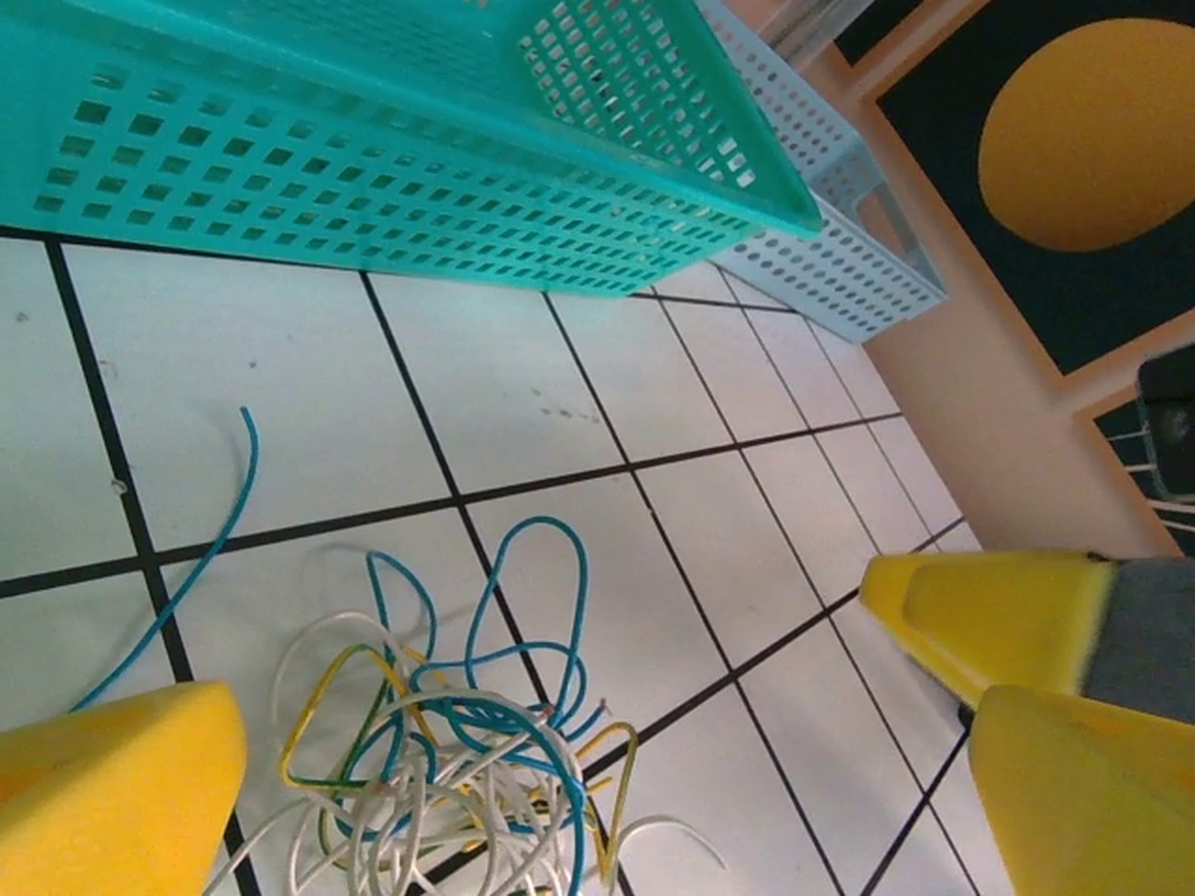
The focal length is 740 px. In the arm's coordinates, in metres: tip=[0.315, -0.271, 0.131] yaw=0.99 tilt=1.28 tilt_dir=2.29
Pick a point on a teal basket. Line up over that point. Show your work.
Teal basket: pixel (374, 131)
Where the gripper would land: (243, 877)
Gap right in the picture ≈ -0.047 m, ignoring height (the point only appears right of the landing spot because of the viewpoint)
Gap up in the picture ≈ 0.153 m
Picture right, in the arm's axes = (cos(yaw), sin(yaw)) = (cos(0.99), sin(0.99)) = (0.549, 0.836)
Picture up, in the arm's axes = (-sin(yaw), cos(yaw)) = (-0.836, 0.549)
Move = gap right * picture right + gap up * picture up = -0.047 * (0.549, 0.836) + 0.153 * (-0.836, 0.549) = (-0.154, 0.045) m
Goal = tip + move = (0.315, -0.271) + (-0.154, 0.045) = (0.161, -0.226) m
Length of the move = sqrt((-0.154)^2 + 0.045^2) = 0.160 m
Already lined up (within 0.02 m)? 0.160 >= 0.02, so no
